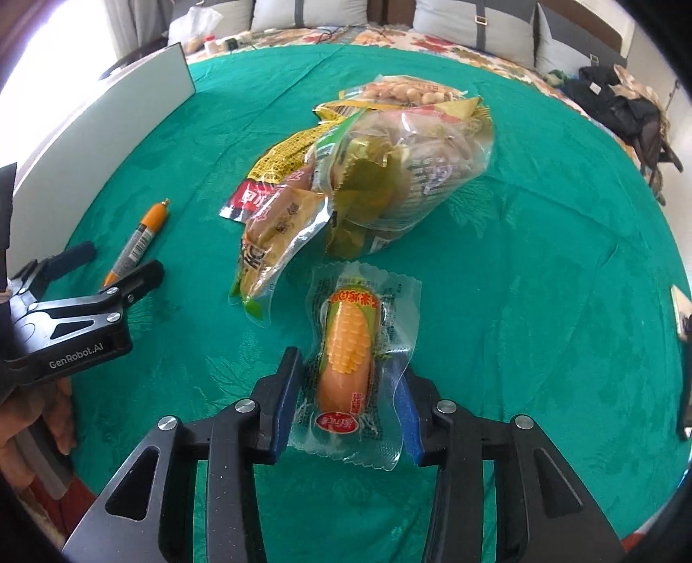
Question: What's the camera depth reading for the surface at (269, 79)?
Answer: About 27.7 centimeters from the camera.

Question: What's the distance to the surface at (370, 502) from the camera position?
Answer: It's 9.4 centimeters away.

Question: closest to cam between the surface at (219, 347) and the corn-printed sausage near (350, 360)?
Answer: The corn-printed sausage near (350, 360), by the look of it.

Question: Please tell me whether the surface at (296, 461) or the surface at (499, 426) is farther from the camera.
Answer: The farther one is the surface at (296, 461).

